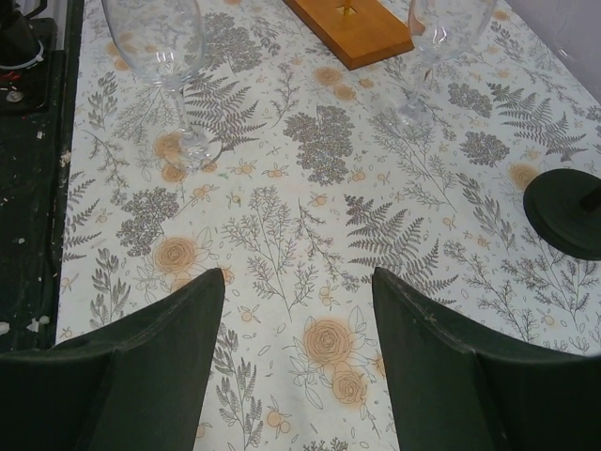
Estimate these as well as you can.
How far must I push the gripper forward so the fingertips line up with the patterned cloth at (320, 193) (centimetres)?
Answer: 21.7 cm
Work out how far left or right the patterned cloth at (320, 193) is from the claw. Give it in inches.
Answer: 0.9 in to the right
